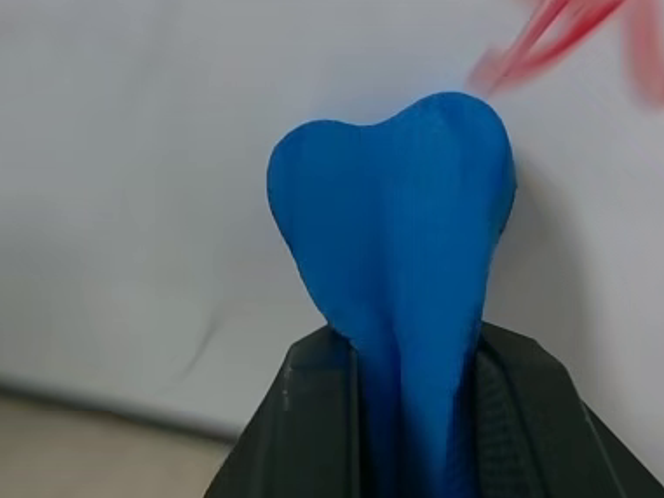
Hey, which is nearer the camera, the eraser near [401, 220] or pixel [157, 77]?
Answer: eraser near [401, 220]
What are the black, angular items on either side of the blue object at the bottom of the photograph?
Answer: They appear to be the fingers of the gripper.
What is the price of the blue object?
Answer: The price of the blue object cannot be determined from the photograph.
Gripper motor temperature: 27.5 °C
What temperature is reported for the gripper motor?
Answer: 27.5 °C
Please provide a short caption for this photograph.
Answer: Gripper holding an object near a marked white surface
